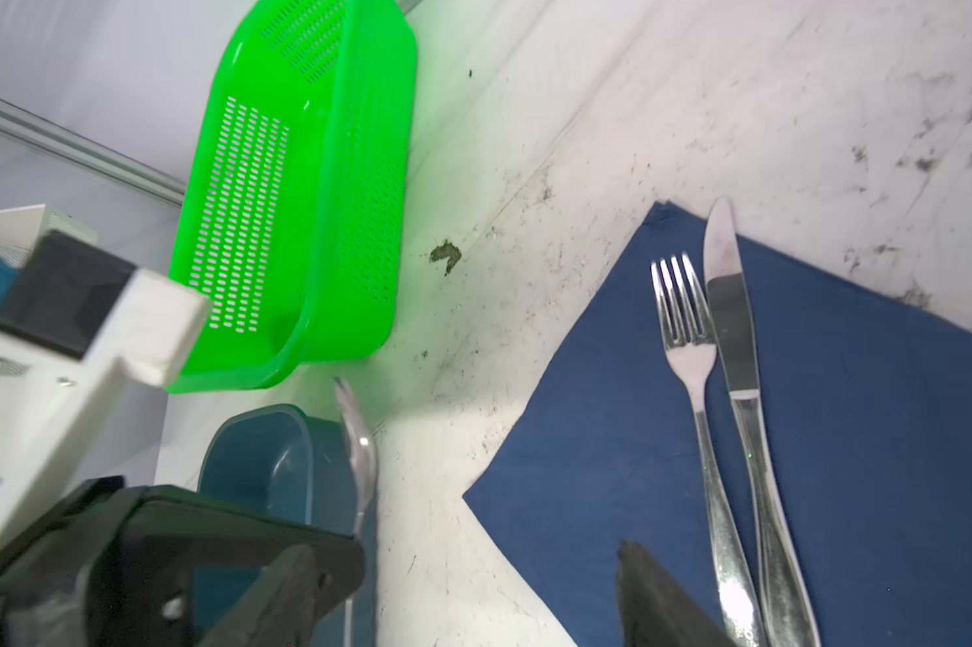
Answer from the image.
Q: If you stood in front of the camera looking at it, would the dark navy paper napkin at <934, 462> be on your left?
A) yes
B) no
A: A
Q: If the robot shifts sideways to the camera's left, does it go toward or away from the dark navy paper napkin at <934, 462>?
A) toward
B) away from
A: B
